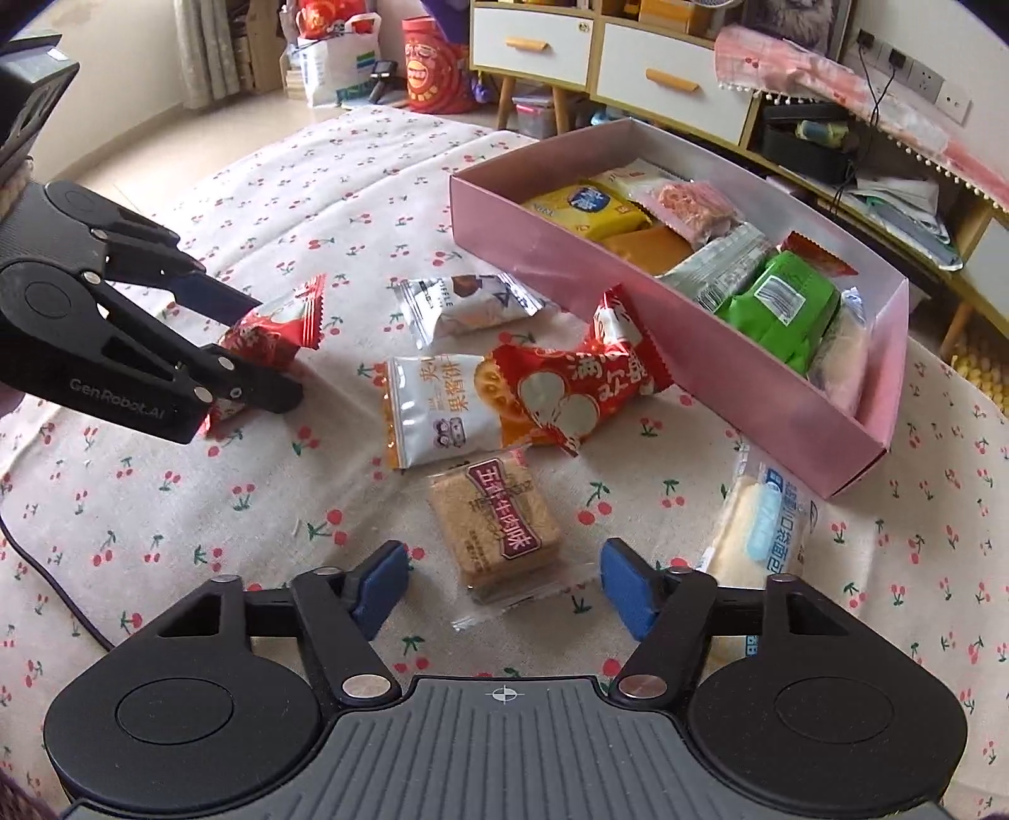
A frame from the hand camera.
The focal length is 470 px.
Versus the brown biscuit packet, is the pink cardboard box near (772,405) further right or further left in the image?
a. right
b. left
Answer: a. right
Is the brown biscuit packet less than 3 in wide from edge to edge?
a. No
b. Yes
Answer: b. Yes
